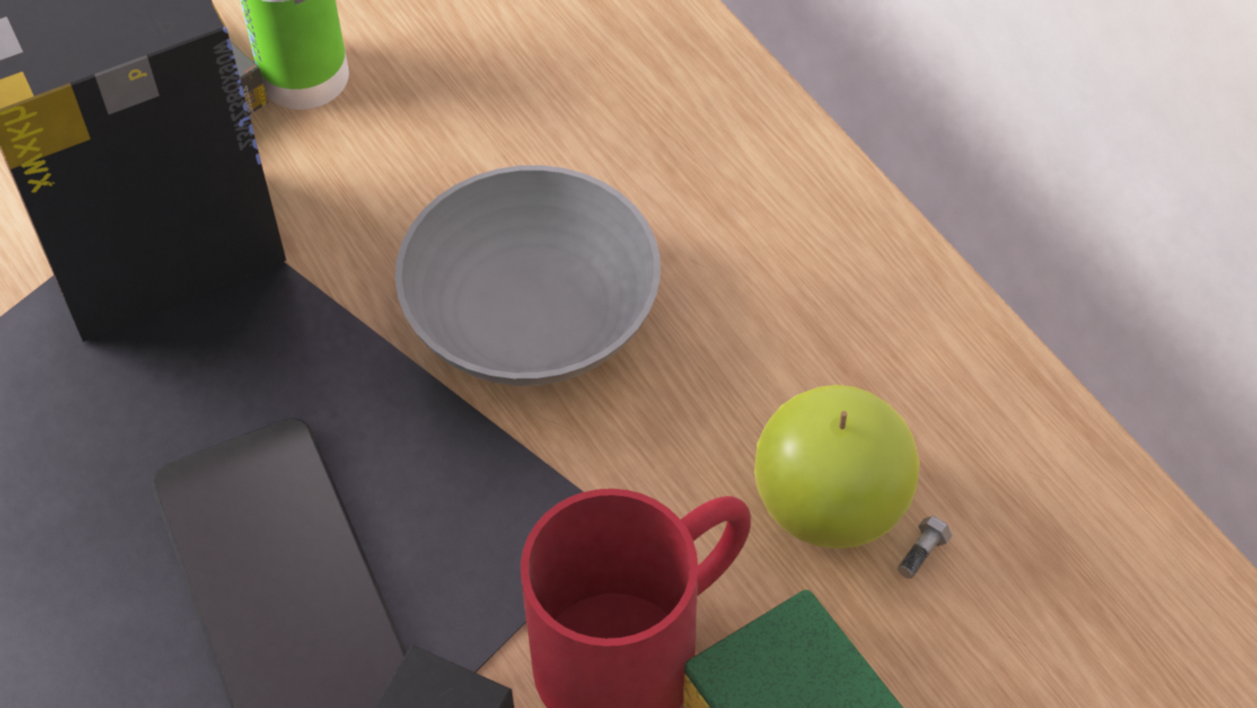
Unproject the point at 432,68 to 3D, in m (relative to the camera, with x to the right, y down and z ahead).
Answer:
(-0.099, -0.144, 1.010)

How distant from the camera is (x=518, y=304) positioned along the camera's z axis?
92.2 centimetres

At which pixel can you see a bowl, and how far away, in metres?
[528, 274], 0.932 metres

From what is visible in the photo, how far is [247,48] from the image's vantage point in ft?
3.35

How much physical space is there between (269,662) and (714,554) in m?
0.19

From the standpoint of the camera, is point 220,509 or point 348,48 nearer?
point 220,509

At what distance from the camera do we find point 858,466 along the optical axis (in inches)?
31.76

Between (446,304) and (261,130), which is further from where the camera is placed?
(261,130)

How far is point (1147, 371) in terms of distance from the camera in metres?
1.07

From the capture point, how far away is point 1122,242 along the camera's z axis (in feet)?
3.39

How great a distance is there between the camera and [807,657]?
0.78 m

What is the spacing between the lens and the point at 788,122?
98.7cm

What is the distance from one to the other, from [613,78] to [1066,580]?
34.4 centimetres

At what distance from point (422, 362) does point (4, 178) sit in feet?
0.78

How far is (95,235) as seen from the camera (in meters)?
0.87

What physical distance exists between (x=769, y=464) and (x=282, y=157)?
12.25 inches

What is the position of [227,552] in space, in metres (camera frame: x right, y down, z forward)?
(-0.170, 0.084, 0.845)

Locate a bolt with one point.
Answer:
(925, 544)

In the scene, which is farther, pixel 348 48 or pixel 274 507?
pixel 348 48
